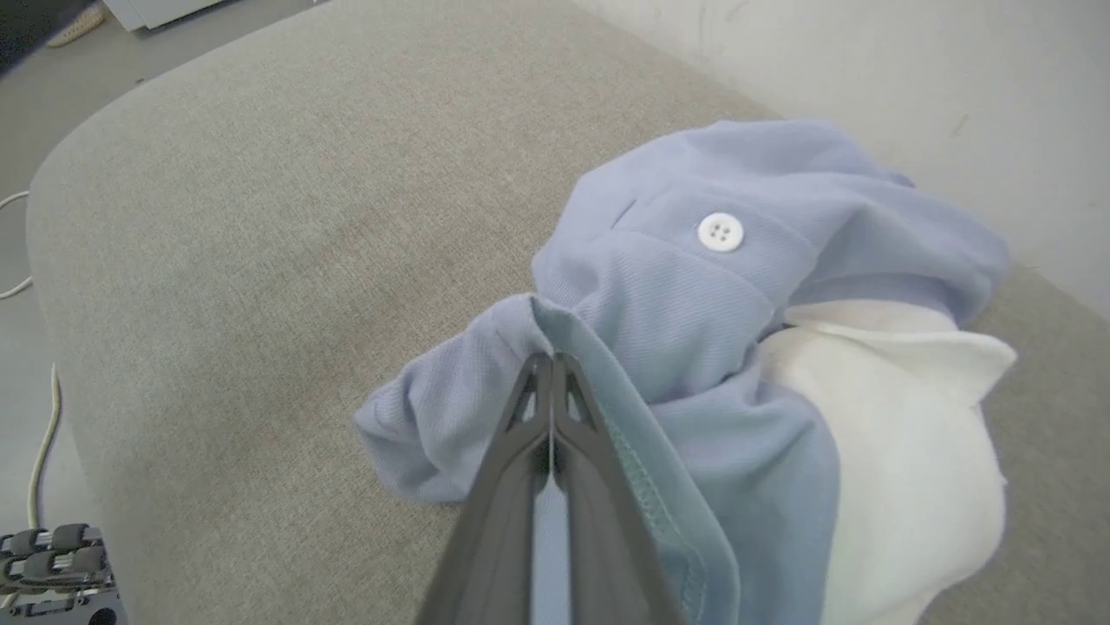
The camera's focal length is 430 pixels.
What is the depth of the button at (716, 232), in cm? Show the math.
Real size: about 1.3 cm
Endpoints: (698, 232), (743, 232)
Size in the image = 743 - 698 = 45 px
Depth = focal length * real size / size in the image = 430 * 1.3 / 45 = 12.4 cm
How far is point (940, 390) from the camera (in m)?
0.136
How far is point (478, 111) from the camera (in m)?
0.296
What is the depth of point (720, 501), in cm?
11.7
